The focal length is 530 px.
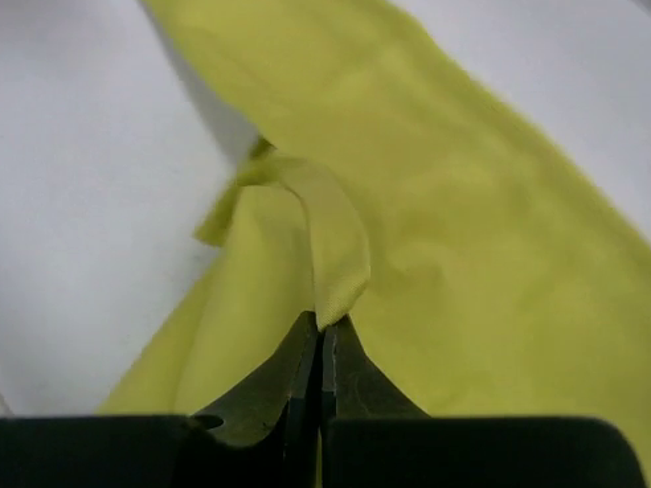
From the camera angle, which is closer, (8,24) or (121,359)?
(121,359)

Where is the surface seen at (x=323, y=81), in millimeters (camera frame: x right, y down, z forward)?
(-2, -149, 483)

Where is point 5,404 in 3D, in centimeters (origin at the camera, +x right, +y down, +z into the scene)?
(-24.3, 12.2, 40.1)

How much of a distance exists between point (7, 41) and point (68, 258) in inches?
9.29

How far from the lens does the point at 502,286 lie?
41.6 centimetres

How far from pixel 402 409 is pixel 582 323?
38.1cm

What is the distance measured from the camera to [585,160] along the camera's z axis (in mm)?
454

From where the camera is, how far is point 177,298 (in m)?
0.424

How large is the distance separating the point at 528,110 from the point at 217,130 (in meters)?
0.282

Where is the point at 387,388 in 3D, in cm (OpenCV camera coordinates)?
(1.1, 2.5, 8.9)

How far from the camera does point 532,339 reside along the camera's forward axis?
403 millimetres

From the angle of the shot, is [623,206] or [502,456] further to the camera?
[623,206]

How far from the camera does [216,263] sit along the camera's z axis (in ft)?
1.403

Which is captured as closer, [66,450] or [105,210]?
[66,450]

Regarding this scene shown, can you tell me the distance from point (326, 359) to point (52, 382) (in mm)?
377

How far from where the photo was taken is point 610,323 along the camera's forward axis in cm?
40.6

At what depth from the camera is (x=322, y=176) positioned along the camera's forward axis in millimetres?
431

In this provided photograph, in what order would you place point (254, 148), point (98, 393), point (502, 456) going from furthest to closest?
1. point (254, 148)
2. point (98, 393)
3. point (502, 456)

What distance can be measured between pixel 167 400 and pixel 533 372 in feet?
0.902

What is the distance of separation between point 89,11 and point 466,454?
0.594 meters

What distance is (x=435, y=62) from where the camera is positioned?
484 mm

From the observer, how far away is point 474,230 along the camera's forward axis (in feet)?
1.409

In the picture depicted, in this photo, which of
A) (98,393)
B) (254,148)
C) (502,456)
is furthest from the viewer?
(254,148)
